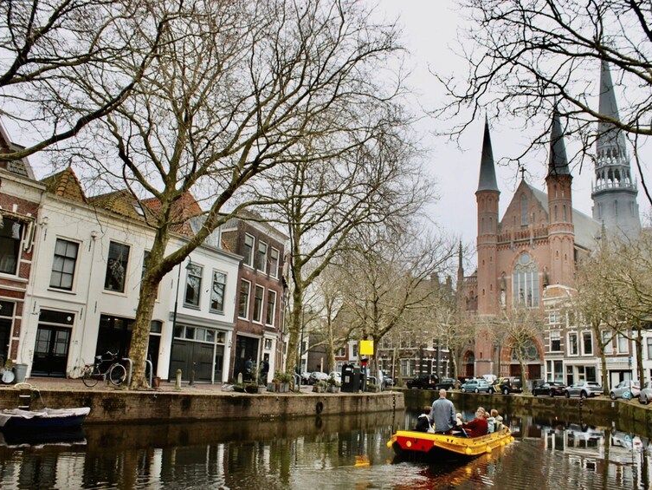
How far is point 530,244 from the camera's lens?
74.8 meters

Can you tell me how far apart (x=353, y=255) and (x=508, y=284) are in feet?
180

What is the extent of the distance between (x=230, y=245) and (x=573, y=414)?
26531 mm

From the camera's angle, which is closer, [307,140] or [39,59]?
[39,59]

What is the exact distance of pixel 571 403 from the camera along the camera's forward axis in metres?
40.8

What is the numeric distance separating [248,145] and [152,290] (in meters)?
5.95

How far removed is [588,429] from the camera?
92.3ft

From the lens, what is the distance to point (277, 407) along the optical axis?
2288 cm

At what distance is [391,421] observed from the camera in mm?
27938

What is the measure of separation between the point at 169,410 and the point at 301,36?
12.2 metres

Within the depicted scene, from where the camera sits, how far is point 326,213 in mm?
22610

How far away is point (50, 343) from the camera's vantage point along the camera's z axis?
22.1 meters

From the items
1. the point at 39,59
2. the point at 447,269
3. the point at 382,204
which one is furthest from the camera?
the point at 447,269

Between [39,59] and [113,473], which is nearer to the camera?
[39,59]

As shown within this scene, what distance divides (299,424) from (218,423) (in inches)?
148

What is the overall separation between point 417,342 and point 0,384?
4632 cm

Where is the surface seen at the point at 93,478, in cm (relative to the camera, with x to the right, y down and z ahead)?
(-411, 413, 1002)

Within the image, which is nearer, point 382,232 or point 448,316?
point 382,232

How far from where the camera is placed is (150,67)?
40.0 feet

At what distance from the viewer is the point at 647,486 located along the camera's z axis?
12818 millimetres

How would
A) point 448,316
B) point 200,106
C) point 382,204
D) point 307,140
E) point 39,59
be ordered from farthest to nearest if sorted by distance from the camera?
point 448,316
point 382,204
point 307,140
point 200,106
point 39,59

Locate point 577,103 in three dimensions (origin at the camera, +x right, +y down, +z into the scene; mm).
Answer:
(3648, -2043, 8155)

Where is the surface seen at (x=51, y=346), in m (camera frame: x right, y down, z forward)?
(-10.74, 3.96, 22.13)
